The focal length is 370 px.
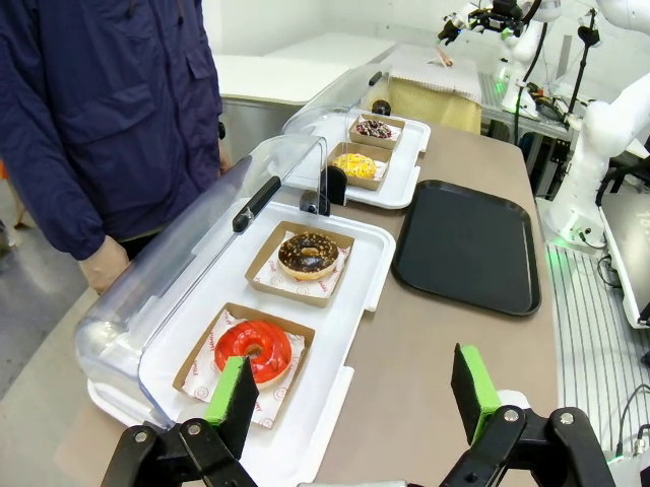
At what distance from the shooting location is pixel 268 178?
0.42m

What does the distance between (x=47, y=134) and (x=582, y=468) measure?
2.019 ft

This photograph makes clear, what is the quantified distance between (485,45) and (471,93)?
979 mm

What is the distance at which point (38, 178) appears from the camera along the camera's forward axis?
0.40 m

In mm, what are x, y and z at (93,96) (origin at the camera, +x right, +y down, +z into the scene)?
(-347, -229, 444)

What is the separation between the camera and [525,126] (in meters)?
1.64

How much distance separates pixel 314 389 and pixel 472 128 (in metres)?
1.74

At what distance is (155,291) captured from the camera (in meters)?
0.30

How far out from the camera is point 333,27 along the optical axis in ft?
8.27

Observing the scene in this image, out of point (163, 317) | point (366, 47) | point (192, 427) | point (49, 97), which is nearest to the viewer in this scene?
point (192, 427)

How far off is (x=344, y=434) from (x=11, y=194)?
98.35 inches

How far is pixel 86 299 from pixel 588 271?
187.6cm

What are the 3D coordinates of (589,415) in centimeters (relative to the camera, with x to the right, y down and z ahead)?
(49.6, 31.2, 51.2)

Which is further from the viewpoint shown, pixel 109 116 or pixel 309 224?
pixel 309 224

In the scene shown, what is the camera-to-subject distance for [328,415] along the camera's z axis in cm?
38.0

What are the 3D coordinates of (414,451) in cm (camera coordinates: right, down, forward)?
(10.4, 23.5, 37.3)

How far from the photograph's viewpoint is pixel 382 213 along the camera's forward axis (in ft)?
2.32

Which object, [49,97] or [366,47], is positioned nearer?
[49,97]

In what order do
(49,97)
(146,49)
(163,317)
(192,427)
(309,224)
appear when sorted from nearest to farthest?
(192,427) < (163,317) < (49,97) < (146,49) < (309,224)

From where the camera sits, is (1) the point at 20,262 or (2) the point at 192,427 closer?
(2) the point at 192,427

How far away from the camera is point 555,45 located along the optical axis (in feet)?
6.53

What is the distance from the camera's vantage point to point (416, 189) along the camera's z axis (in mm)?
777

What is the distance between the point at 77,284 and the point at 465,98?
2121 mm
